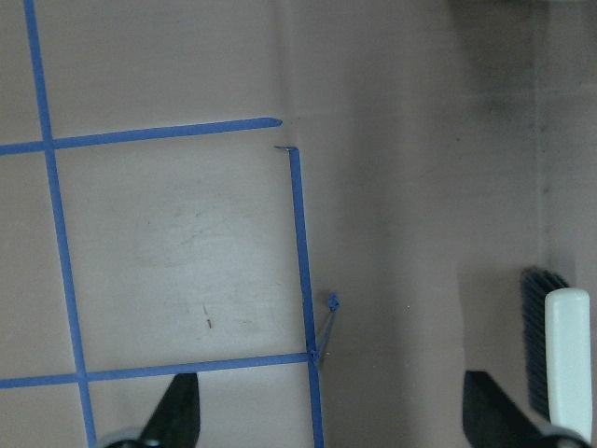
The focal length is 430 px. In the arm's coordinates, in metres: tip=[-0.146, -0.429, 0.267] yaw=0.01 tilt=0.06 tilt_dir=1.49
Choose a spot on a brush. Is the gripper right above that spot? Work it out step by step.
Brush: at (554, 307)
Where the gripper would land: (314, 268)
Gap right in the picture ≈ 0.211 m
Gap up in the picture ≈ -0.032 m
Picture right, in the arm's axes = (cos(yaw), sin(yaw)) = (cos(0.01), sin(0.01)) = (1.000, 0.010)
Picture up, in the arm's axes = (-sin(yaw), cos(yaw)) = (-0.010, 1.000)
Move = gap right * picture right + gap up * picture up = 0.211 * (1.000, 0.010) + (-0.032) * (-0.010, 1.000) = (0.211, -0.030) m
New position = tip + move = (-0.146, -0.429) + (0.211, -0.030) = (0.065, -0.459) m
Distance to move = sqrt(0.211^2 + (-0.030)^2) = 0.213 m
Lined up (within 0.02 m)? 0.213 >= 0.02, so no
